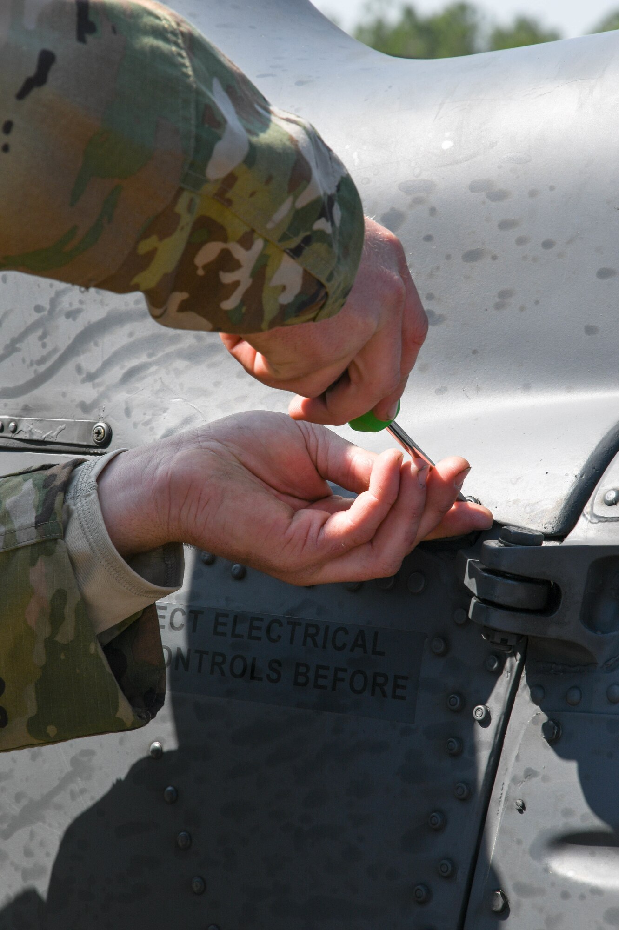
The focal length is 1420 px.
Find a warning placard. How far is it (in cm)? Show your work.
Position in the image: (293, 660)
Endpoints: (164, 641), (417, 679)
Apparent size = sqrt((417 - 164)^2 + (679 - 641)^2) = 256 px
True size ≈ 13.1 cm
Distance = focal length * true size / apparent size = 1420 * 13.1 / 256 = 72.7 cm
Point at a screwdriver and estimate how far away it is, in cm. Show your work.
Position in the image: (397, 434)
Endpoints: (357, 416), (466, 497)
Apparent size = sqrt((466 - 357)^2 + (497 - 416)^2) = 136 px
True size ≈ 6.7 cm
Distance = focal length * true size / apparent size = 1420 * 6.7 / 136 = 70.0 cm
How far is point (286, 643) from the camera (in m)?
0.730
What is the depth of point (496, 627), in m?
0.656
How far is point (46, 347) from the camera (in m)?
0.860
